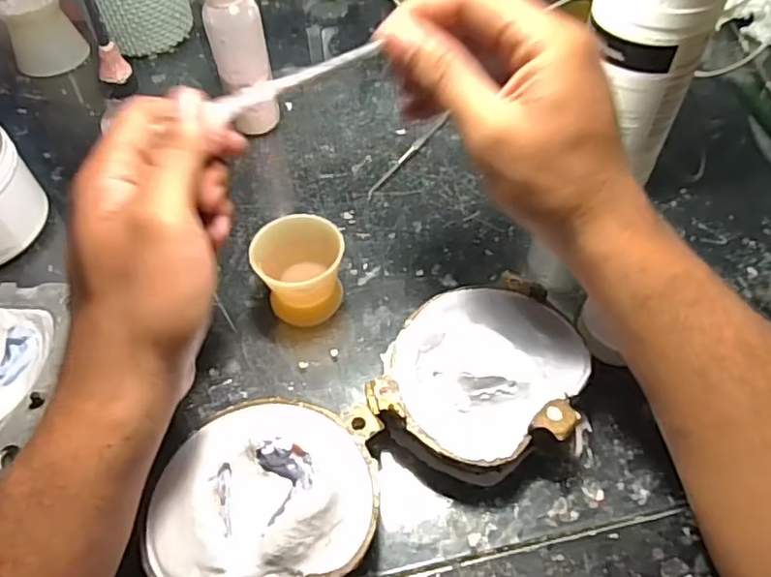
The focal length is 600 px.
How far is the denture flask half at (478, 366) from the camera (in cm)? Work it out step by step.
Edges: (367, 383), (587, 382)
Physical size ≈ 11.8 cm
Size in pixels = √((587 − 367)² + (383 − 382)²) = 220 px
Distance = focal length × physical size / size in pixels = 600 × 11.8 / 220 = 32.2 cm
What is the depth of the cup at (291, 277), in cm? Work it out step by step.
Edges: (296, 214), (296, 327)
Physical size ≈ 6.7 cm
Size in pixels = 327 − 214 = 113 px
Distance = focal length × physical size / size in pixels = 600 × 6.7 / 113 = 35.6 cm
